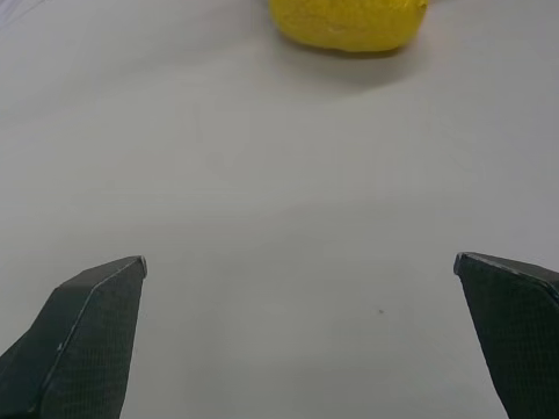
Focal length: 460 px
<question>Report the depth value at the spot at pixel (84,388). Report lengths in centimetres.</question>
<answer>6.3 centimetres, roughly.</answer>
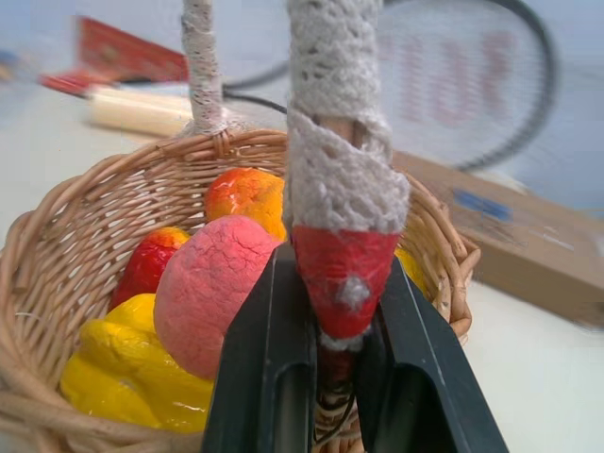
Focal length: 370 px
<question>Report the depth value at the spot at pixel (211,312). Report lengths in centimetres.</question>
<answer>12.7 centimetres, roughly.</answer>
